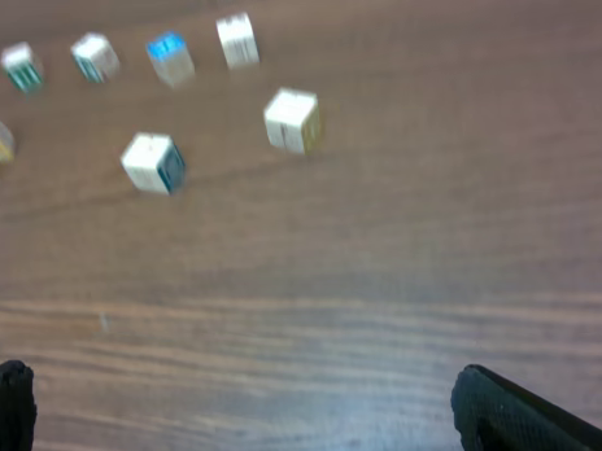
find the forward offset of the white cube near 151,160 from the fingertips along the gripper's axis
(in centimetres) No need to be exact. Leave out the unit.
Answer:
23
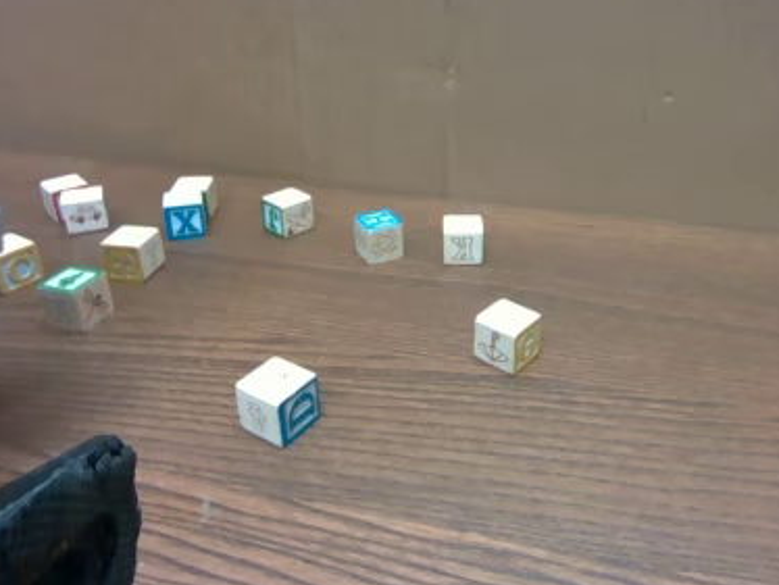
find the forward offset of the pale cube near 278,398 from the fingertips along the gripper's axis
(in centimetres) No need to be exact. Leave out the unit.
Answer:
20
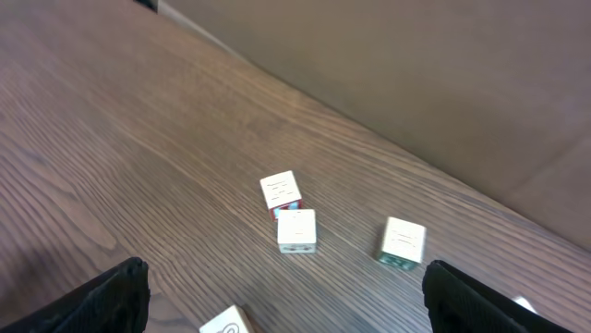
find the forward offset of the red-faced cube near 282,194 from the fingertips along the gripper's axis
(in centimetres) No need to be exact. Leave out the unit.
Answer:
16
